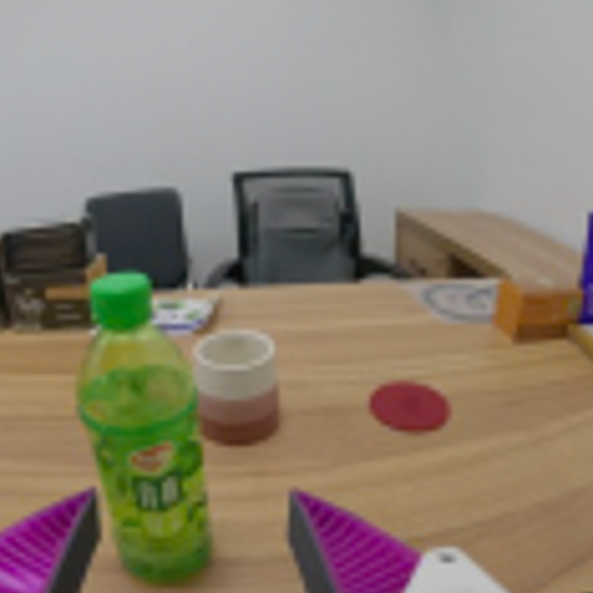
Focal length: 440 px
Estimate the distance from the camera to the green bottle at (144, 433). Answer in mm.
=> 182 millimetres
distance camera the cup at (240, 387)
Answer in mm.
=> 348 millimetres
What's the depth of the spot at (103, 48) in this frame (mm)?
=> 1449 millimetres
